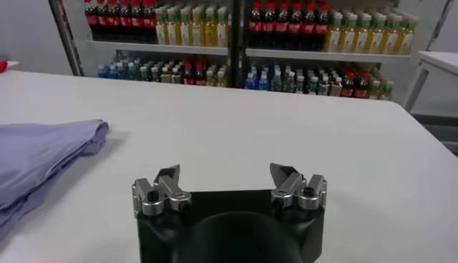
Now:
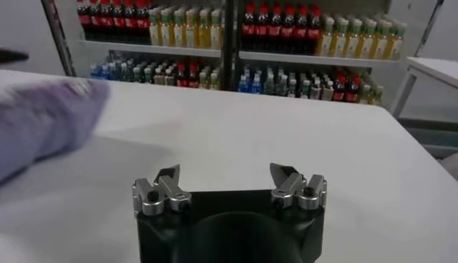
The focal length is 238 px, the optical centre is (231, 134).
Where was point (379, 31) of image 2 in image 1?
[389, 25]
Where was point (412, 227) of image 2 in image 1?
[433, 225]
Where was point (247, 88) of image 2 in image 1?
[254, 86]
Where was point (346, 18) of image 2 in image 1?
[355, 13]
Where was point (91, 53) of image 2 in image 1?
[99, 53]
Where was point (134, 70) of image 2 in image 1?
[141, 69]
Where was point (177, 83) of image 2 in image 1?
[184, 82]
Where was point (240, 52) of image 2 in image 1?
[247, 49]
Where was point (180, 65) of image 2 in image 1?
[187, 63]
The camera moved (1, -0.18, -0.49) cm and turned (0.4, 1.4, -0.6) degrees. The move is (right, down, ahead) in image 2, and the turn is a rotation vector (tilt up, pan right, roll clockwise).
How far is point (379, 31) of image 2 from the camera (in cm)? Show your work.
In image 1: (389, 25)
Lens distortion: small
Without the rotation = (389, 25) rotated by (-0.4, -1.4, 0.6) degrees = (381, 30)
Shift in x = 381 - 379 = 2 px, too small to triangulate
Depth ≈ 125.6 cm
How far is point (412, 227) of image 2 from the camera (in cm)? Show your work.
In image 1: (433, 225)
Lens distortion: small
Without the rotation = (433, 225) rotated by (-0.4, -1.4, 0.6) degrees = (423, 227)
Shift in x = 423 - 412 = 11 px
Pixels from centre = 423 - 231 = 192 px
Depth = (focal length × move right - pixels from centre × move ahead) / shift = (238 × 1 - 192 × (-0.49)) / 11 = (238 - (-94.08)) / 11 = 332.08 / 11 = 30.2 cm
